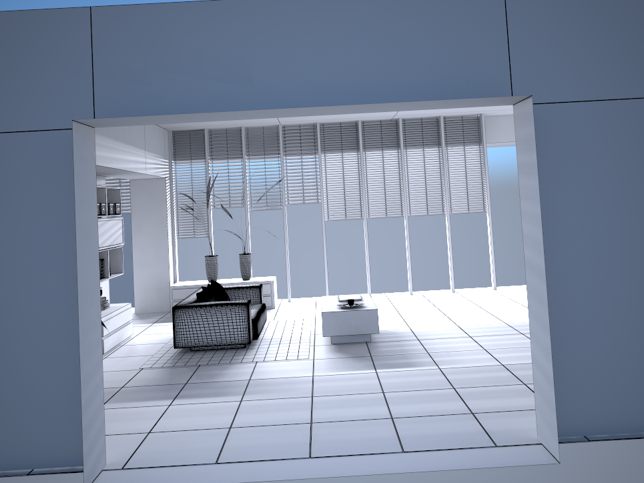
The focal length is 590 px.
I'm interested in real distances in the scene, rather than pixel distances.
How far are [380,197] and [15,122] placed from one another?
704 cm

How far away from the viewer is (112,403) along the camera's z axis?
5316 mm

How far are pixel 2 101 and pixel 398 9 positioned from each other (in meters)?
2.76

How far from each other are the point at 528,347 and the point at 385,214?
435 cm

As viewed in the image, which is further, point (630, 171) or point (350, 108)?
point (630, 171)

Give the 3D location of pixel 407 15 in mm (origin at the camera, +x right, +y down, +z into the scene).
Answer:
(584, -1543, 3870)

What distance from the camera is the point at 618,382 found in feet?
13.2

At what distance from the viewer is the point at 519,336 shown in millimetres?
6859

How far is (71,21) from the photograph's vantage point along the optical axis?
12.7ft

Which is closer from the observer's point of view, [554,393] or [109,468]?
[554,393]

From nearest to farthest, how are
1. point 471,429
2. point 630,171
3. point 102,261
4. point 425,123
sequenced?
point 630,171 → point 471,429 → point 102,261 → point 425,123

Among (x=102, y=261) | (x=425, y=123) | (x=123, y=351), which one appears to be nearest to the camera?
(x=123, y=351)

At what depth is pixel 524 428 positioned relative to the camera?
4231 millimetres

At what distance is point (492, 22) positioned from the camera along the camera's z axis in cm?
387

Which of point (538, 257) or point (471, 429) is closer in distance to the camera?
point (538, 257)

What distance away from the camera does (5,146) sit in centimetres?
392

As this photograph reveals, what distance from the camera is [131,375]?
618cm

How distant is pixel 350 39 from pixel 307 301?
6.71 meters

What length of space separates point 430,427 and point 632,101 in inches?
105

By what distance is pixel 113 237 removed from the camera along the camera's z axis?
26.7ft

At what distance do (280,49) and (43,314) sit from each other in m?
2.37

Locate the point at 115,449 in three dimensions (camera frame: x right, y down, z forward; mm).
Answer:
(-1435, 1433, 4295)

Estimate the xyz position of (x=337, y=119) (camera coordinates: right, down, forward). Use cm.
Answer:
(26, -207, 985)
